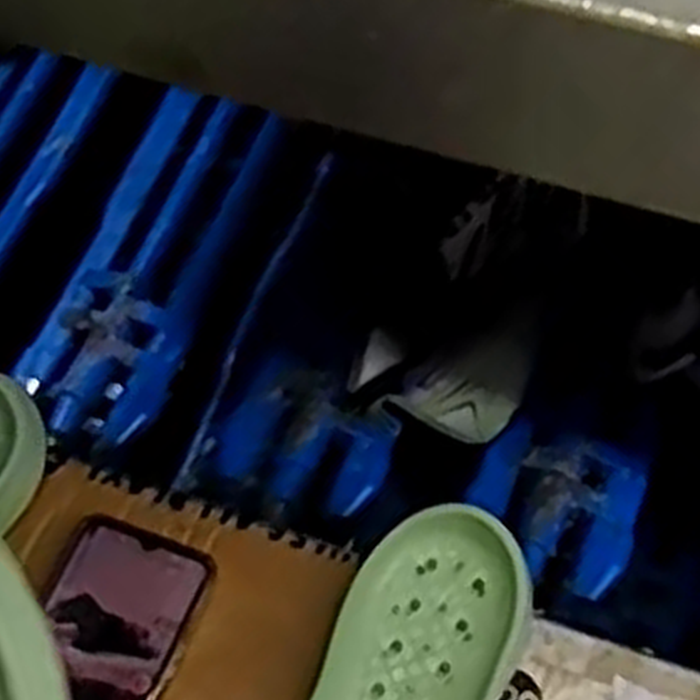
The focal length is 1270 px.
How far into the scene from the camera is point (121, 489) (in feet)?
2.203

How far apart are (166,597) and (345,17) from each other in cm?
35.3

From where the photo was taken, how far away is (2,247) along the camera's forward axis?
81.8cm

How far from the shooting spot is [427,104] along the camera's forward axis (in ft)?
1.230

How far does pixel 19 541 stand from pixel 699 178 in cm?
43.4

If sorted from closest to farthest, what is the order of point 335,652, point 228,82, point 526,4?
1. point 526,4
2. point 228,82
3. point 335,652

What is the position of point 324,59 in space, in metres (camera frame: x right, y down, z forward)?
(-0.008, -0.085, 0.378)

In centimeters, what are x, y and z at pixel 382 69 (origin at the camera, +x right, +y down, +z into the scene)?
(0.9, -8.1, 37.1)

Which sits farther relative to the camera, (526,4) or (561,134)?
(561,134)

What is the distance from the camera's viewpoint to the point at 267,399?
739 mm

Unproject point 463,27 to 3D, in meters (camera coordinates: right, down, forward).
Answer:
(0.030, -0.085, 0.342)

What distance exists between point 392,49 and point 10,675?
0.701ft

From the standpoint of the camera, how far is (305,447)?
2.330ft

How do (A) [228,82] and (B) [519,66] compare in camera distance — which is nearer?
(B) [519,66]

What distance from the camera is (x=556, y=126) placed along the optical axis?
36.0 cm

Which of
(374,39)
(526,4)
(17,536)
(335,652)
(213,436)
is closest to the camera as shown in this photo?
(526,4)

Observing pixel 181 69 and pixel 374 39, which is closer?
pixel 374 39

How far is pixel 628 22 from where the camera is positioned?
318 mm

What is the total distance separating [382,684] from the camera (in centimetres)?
59.0

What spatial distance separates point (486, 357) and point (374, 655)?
0.596ft

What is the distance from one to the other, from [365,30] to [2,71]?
22.80 inches

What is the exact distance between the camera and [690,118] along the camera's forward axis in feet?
1.109

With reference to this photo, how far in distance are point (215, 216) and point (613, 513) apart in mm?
312
